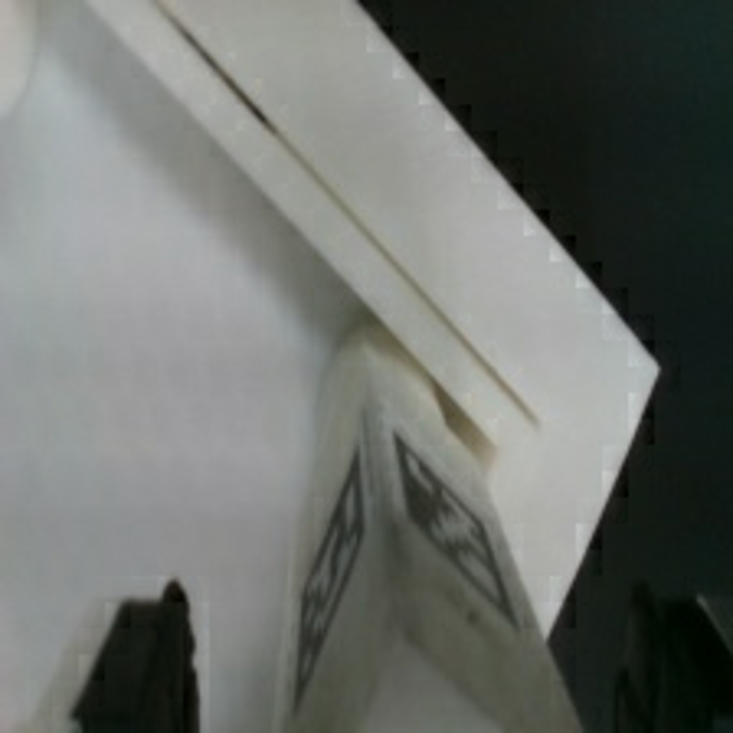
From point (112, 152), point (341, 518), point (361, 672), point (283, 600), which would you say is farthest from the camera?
point (283, 600)

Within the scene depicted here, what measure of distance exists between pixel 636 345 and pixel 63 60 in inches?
5.63

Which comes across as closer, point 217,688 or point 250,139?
point 250,139

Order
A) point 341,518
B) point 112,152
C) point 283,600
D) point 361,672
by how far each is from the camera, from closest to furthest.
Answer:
point 361,672
point 341,518
point 112,152
point 283,600

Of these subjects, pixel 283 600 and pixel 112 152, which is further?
pixel 283 600

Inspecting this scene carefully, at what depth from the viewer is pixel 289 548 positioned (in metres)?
0.15

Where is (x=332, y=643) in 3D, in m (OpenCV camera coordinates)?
(-0.006, 0.023, 0.076)

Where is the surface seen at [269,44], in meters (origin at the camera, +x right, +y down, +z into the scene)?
(-0.021, -0.036, 0.106)

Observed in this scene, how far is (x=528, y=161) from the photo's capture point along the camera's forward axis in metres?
0.14

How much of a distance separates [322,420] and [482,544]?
0.181ft

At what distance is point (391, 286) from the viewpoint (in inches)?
4.53

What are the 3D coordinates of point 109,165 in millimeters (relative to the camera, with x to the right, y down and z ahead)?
(-66, -28, 131)

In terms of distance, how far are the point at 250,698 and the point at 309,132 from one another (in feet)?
0.33

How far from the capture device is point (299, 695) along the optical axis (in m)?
0.08

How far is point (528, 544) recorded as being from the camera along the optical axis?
127 mm

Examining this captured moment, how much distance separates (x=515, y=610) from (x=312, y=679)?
0.108 ft

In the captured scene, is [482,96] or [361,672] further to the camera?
[482,96]

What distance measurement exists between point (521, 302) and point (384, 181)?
0.04 meters

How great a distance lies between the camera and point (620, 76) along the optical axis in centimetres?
13.8

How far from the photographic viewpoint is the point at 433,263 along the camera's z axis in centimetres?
11.5

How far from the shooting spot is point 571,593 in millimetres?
161

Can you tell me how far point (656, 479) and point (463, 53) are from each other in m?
0.09

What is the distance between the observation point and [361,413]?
0.10 metres
